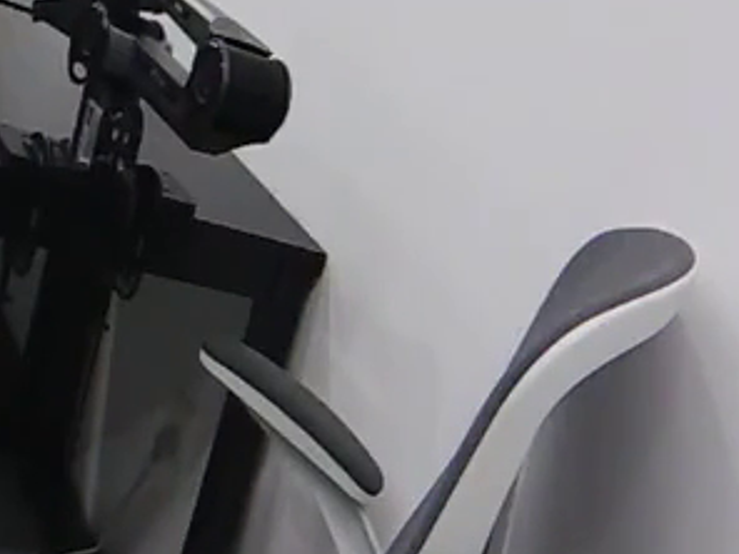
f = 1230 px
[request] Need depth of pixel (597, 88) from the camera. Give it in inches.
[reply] 35.2 in
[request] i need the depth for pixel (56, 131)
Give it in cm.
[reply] 109.5 cm
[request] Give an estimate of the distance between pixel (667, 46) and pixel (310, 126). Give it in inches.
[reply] 17.8 in
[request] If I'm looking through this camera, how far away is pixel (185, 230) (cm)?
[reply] 108.5 cm
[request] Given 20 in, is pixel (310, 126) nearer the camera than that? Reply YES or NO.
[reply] NO
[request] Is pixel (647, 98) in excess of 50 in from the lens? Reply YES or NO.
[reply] NO
